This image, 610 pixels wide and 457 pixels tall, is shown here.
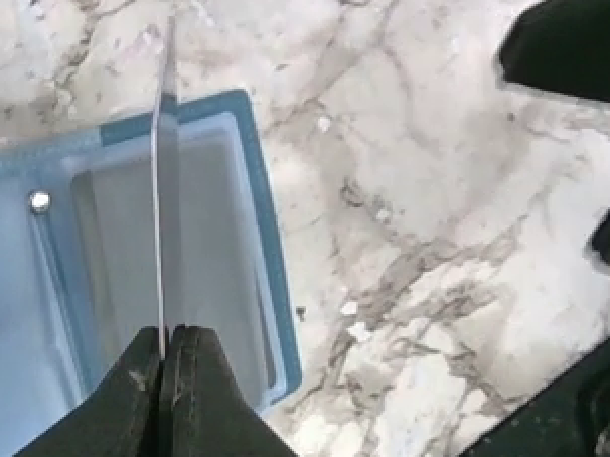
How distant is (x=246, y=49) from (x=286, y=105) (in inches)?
0.98

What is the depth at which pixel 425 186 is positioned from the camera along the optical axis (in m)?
0.350

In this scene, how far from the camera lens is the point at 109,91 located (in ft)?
0.806

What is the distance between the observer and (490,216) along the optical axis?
38.0 centimetres

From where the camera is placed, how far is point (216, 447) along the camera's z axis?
0.295 ft

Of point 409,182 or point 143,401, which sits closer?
point 143,401

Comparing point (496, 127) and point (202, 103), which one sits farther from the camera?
point (496, 127)

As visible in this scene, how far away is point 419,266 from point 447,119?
0.060 metres

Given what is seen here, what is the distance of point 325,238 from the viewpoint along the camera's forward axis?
0.310 metres

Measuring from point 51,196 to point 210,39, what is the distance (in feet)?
0.253

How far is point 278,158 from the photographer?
29.3cm

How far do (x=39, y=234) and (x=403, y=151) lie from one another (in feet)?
0.526

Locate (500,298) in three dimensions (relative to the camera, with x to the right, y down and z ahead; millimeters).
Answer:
(83, 31, 390)

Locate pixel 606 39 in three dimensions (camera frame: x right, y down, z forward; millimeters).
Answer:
(57, -36, 174)

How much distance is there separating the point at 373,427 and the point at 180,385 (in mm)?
233

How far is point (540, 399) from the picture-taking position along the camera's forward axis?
0.418 m

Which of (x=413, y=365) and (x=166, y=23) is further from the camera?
(x=413, y=365)

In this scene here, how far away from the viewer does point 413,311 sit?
34.8 centimetres

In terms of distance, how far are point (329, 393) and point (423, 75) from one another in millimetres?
128

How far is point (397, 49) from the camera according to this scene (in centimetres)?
33.4

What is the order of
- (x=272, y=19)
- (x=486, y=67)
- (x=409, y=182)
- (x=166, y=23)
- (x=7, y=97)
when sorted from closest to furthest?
(x=7, y=97) → (x=166, y=23) → (x=272, y=19) → (x=409, y=182) → (x=486, y=67)

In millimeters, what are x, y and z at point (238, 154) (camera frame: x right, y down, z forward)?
(-21, -23, 270)

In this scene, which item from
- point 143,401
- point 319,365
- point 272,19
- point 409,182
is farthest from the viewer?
point 409,182
